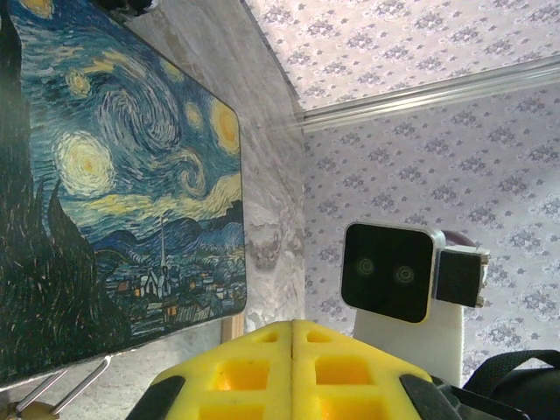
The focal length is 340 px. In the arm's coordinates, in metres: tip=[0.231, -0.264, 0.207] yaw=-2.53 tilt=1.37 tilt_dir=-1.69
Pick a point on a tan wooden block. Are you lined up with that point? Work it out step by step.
Tan wooden block: at (232, 328)
Where the gripper would land if it went straight down: (9, 335)
Offset right in the image ~ 0.287 m
Offset up in the image ~ 0.011 m
Image right, in the arm's axes = (cos(yaw), sin(yaw)) = (cos(-2.53), sin(-2.53)) = (-0.819, -0.574)
Image up, in the arm's axes = (-sin(yaw), cos(yaw)) = (0.574, -0.819)
Move = offset right * image right + offset up * image up = 0.287 * (-0.819, -0.574) + 0.011 * (0.574, -0.819) = (-0.229, -0.174) m
Goal = tip + move = (0.231, -0.264) + (-0.229, -0.174) = (0.002, -0.438) m
Length of the move = sqrt((-0.229)**2 + (-0.174)**2) = 0.288 m
Lined up (within 0.02 m)? 0.288 >= 0.02, so no
